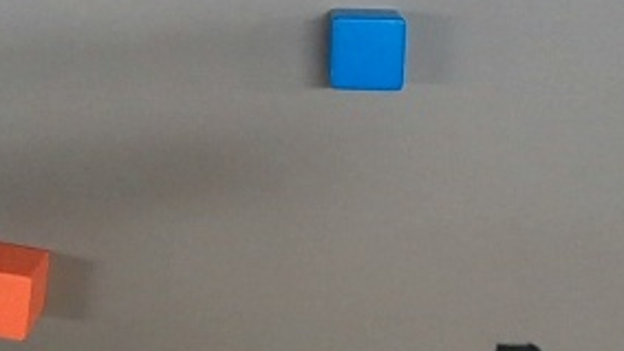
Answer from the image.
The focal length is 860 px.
Q1. Splitting the picture with one vertical line so the orange-red cube at pixel (3, 279) and the blue block at pixel (367, 36) land on different sides, which side gets the orange-red cube at pixel (3, 279): left or right?
A1. Left

Q2. If the gripper were directly over the orange-red cube at pixel (3, 279) but should be over the blue block at pixel (367, 36), which way should it shift to correct the error, left or right?
A2. Right

Q3. Measuring in pixels up from the bottom edge of the photo, is the orange-red cube at pixel (3, 279) at a lesser height than the blue block at pixel (367, 36)?
A3. Yes

